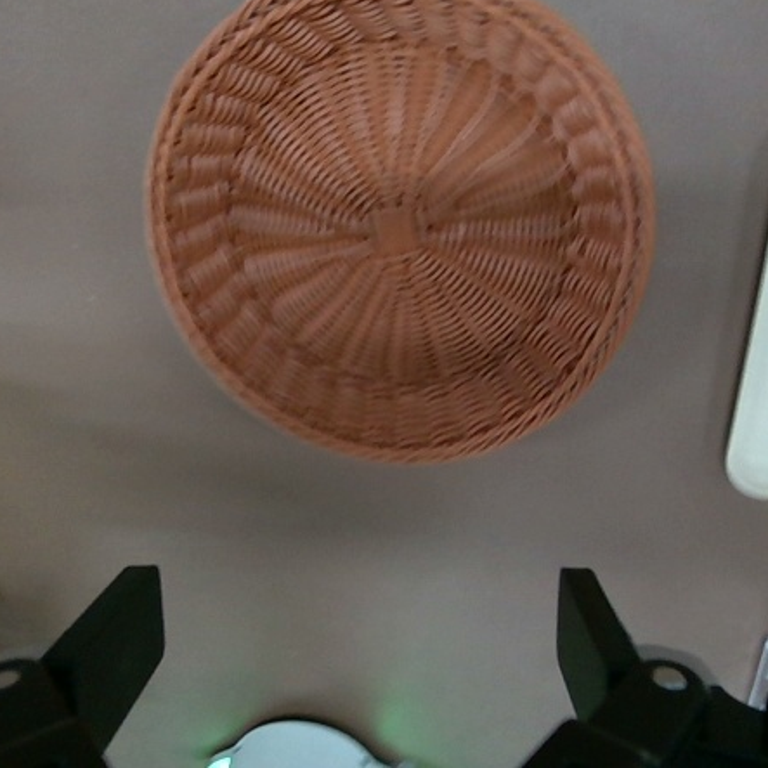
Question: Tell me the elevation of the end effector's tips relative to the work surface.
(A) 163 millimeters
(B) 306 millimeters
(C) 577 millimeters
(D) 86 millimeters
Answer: B

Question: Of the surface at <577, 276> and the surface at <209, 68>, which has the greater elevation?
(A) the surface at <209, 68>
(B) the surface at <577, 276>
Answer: A

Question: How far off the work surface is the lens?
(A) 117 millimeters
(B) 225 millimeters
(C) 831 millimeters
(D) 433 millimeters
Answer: D

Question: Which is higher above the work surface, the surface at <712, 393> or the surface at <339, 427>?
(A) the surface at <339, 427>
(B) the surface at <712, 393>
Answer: A

